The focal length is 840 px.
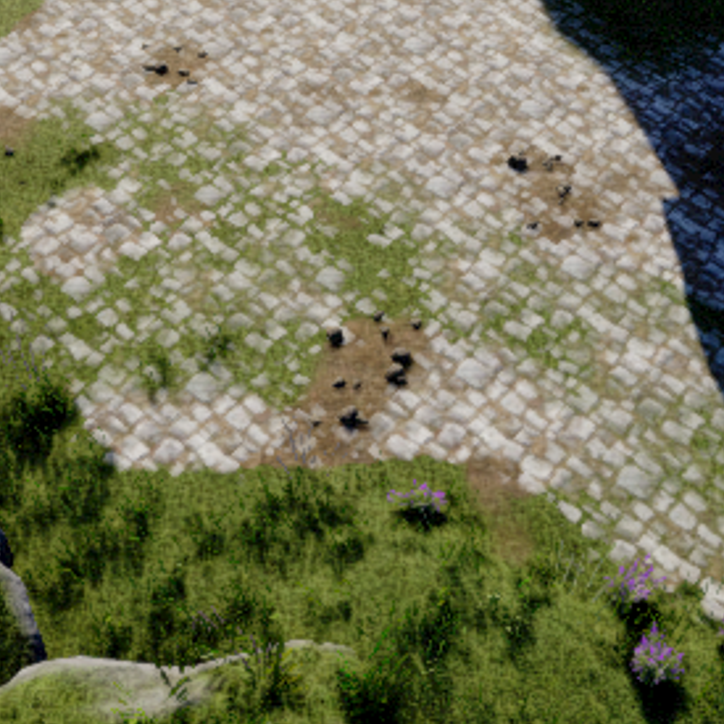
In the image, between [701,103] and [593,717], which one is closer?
[593,717]

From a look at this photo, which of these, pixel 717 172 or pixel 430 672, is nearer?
pixel 430 672

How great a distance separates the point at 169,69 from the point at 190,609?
1071 centimetres

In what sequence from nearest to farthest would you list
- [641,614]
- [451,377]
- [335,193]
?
[641,614] → [451,377] → [335,193]

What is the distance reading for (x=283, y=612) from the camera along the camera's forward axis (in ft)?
32.7

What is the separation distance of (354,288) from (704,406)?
552 cm

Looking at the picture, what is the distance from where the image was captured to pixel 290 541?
419 inches

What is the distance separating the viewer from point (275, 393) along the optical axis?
12140 millimetres

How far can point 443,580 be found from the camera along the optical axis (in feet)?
32.8

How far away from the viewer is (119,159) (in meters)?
15.1

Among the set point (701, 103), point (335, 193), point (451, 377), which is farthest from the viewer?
point (701, 103)

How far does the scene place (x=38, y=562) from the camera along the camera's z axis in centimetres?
1052

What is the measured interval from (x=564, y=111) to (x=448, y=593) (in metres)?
10.1

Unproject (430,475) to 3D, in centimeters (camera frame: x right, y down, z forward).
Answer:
(94, 159, 1136)

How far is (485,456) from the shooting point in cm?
1154

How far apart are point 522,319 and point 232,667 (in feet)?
22.4

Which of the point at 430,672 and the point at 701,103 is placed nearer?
the point at 430,672

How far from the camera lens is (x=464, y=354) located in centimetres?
1263

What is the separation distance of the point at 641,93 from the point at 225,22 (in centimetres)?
819

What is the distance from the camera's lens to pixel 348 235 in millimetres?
14057

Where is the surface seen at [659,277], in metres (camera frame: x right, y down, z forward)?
(4.76, -1.27, 13.60)

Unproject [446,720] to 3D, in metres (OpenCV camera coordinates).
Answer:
(0.94, 3.99, 8.94)

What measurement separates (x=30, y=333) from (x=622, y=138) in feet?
35.1
